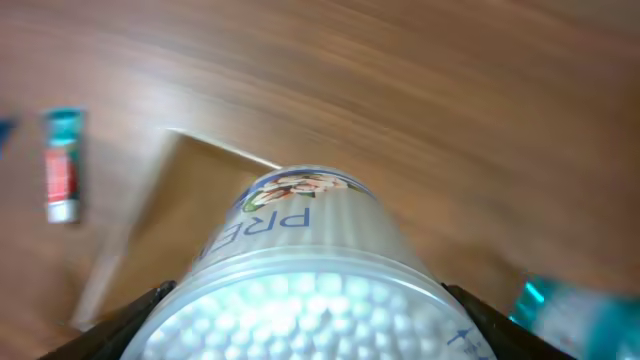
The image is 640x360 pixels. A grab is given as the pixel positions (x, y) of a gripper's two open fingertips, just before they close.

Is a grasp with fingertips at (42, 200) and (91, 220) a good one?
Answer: Yes

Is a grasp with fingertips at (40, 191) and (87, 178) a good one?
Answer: Yes

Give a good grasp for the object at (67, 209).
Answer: [[49, 198], [85, 185]]

